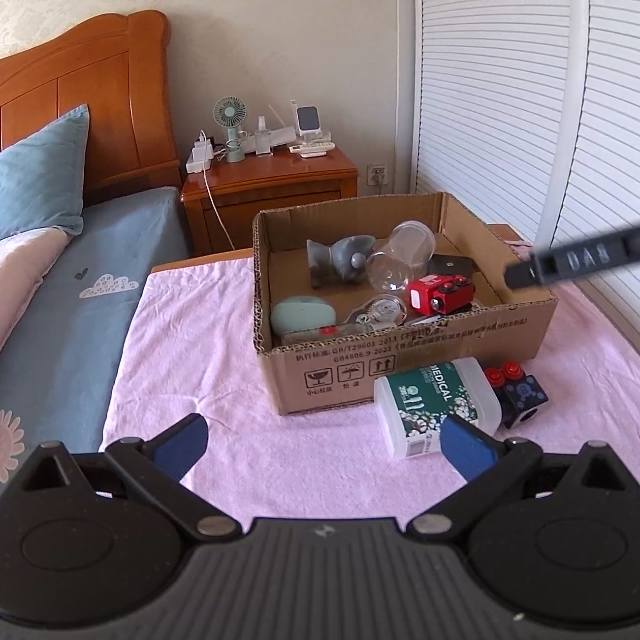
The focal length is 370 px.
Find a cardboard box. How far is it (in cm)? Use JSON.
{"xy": [324, 374], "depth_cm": 26.7}
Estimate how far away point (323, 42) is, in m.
0.963
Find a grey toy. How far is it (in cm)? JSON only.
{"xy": [343, 261], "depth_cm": 37.2}
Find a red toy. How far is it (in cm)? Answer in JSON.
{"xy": [431, 294], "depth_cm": 32.6}
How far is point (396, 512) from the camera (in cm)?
23.1
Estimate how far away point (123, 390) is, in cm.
32.0
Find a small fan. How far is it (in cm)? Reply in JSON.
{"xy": [228, 112], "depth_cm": 92.4}
